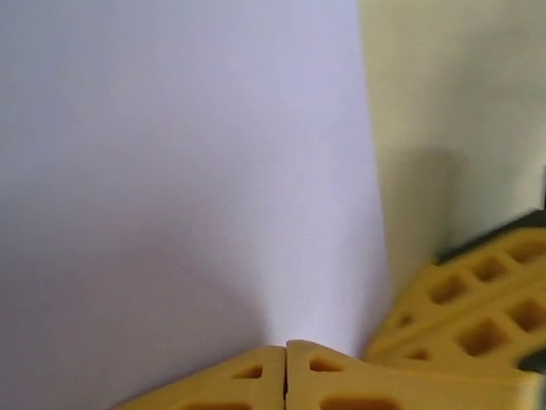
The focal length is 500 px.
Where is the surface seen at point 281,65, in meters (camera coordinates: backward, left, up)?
(-0.085, -0.001, 0.024)

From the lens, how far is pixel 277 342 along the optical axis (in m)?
0.101

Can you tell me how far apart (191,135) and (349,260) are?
0.181 ft

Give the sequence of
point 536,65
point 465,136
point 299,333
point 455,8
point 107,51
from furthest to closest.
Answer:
point 536,65 → point 465,136 → point 455,8 → point 299,333 → point 107,51

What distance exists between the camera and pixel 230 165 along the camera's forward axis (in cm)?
8.1

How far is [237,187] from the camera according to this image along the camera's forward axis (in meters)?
0.083

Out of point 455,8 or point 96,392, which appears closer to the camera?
point 96,392

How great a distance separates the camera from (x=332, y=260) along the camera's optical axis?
0.109 m

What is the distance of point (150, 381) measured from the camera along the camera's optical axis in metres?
0.078

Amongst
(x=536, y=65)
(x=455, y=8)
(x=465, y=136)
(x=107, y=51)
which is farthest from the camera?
(x=536, y=65)

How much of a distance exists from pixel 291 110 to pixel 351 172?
0.025 metres

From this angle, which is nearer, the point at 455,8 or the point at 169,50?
the point at 169,50

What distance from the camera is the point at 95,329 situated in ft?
0.227

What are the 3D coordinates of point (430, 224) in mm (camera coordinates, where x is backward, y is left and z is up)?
(-144, -45, -6)

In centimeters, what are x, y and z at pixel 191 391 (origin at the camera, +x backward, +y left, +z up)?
(-7.4, 1.2, -2.7)

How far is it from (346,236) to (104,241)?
0.194 feet

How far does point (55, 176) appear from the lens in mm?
60

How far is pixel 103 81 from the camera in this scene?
0.062 meters

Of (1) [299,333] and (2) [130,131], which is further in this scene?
(1) [299,333]

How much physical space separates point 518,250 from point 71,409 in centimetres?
11.6

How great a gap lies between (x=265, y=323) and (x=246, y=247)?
17 mm

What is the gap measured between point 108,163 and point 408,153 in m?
0.082

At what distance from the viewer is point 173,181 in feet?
0.241
